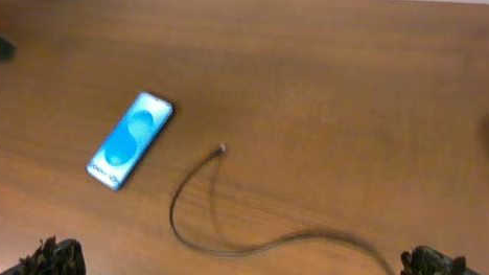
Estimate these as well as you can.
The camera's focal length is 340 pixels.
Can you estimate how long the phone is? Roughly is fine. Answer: 156 millimeters
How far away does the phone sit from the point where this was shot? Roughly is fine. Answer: 526 millimeters
